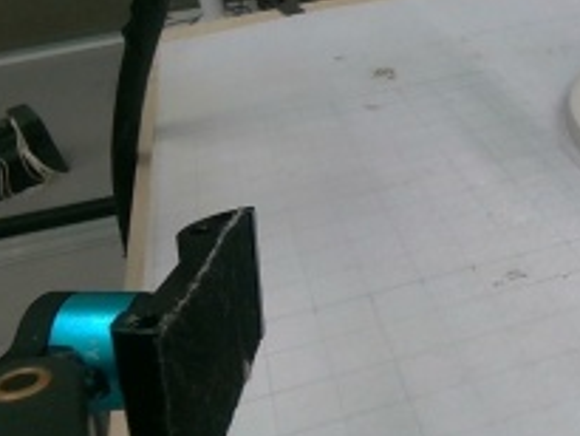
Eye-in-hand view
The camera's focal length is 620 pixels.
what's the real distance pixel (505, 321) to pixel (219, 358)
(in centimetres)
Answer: Around 17.9cm.
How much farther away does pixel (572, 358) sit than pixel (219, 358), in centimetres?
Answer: Around 12.8cm.
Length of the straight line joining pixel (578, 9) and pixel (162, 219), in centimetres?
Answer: Around 39.7cm.
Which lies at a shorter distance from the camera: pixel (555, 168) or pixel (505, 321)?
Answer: Pixel (505, 321).
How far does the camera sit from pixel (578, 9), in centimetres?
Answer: Around 50.3cm.
